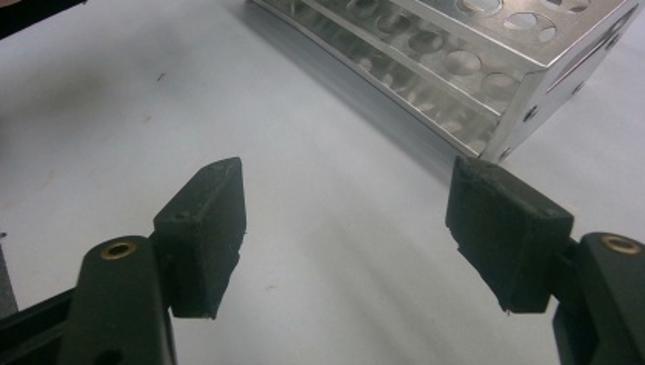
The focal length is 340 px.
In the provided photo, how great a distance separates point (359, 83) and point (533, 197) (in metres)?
0.164

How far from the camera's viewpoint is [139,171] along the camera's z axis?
0.665ft

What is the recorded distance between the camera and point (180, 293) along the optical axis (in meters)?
0.074

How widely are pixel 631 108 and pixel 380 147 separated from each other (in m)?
0.147

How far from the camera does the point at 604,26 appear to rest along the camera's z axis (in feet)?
0.431

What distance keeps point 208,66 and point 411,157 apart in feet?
0.536

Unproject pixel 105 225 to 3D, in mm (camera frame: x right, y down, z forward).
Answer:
(-121, 24, 185)

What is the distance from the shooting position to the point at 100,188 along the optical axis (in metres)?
0.199

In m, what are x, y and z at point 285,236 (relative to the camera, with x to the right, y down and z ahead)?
(-0.019, 0.028, 0.173)

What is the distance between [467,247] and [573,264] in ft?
0.093

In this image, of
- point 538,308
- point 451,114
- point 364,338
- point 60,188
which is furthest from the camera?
point 60,188

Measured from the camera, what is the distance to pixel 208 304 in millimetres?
75

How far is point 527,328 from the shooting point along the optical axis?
141 mm

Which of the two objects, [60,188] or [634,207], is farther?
[60,188]

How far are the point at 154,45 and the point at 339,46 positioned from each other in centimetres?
15.5

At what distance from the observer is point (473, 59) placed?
6.25 inches

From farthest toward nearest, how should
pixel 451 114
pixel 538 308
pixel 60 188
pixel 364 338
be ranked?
pixel 60 188
pixel 451 114
pixel 364 338
pixel 538 308

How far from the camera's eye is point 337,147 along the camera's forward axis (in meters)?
0.199

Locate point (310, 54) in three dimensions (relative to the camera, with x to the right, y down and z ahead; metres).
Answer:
(-0.009, -0.093, 0.244)

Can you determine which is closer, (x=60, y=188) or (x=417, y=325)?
(x=417, y=325)

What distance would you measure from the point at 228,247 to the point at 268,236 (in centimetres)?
8.8

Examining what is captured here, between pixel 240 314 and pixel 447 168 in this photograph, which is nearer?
pixel 240 314

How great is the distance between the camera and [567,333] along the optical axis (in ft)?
0.214
